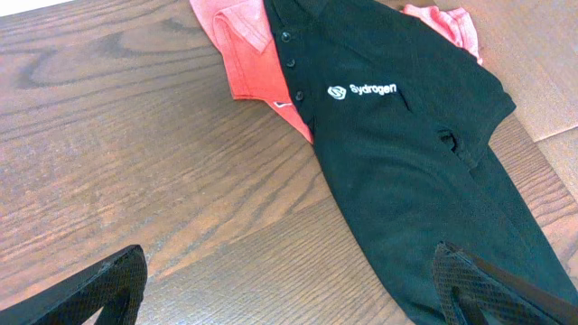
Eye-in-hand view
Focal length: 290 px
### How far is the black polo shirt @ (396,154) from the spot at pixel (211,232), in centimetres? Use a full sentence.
The estimated distance from the spot at pixel (211,232) to the black polo shirt @ (396,154) is 22.2 centimetres.

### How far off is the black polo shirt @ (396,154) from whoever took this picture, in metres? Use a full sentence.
The distance between the lens and the black polo shirt @ (396,154) is 0.336 metres.

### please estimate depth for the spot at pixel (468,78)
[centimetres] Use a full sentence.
Along the camera's viewing axis, the spot at pixel (468,78) is 38.5 centimetres out.

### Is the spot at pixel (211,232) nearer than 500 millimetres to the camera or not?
yep

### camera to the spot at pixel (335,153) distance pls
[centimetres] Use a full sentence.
The estimated depth of the spot at pixel (335,153) from the camera is 33.2 centimetres.

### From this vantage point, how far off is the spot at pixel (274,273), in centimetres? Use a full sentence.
Relative to the camera, the spot at pixel (274,273) sits at a depth of 30.0 centimetres.

